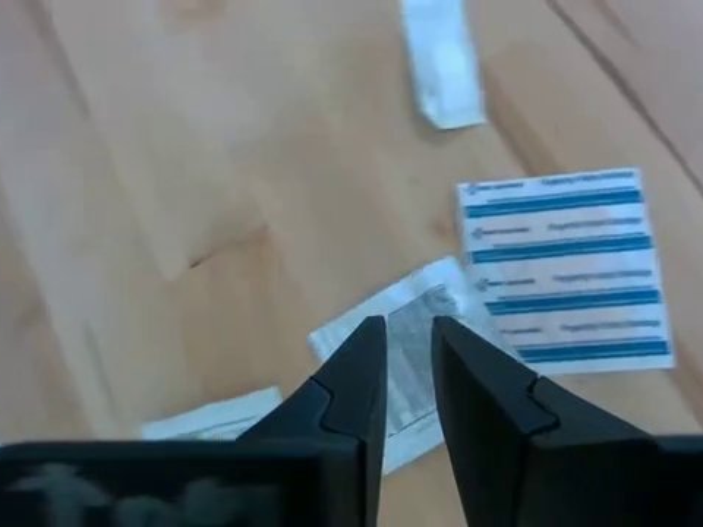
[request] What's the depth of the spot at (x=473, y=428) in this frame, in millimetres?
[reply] About 79 millimetres.
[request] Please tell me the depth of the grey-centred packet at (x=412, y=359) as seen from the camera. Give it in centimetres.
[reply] About 15.3 centimetres.
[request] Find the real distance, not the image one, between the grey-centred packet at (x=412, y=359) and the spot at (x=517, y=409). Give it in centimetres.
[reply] About 8.9 centimetres.
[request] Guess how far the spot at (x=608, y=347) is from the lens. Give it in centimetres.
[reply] About 14.3 centimetres.
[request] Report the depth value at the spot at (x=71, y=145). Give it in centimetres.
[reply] About 19.9 centimetres.
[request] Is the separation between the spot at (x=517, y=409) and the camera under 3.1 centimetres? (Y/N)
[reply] N.
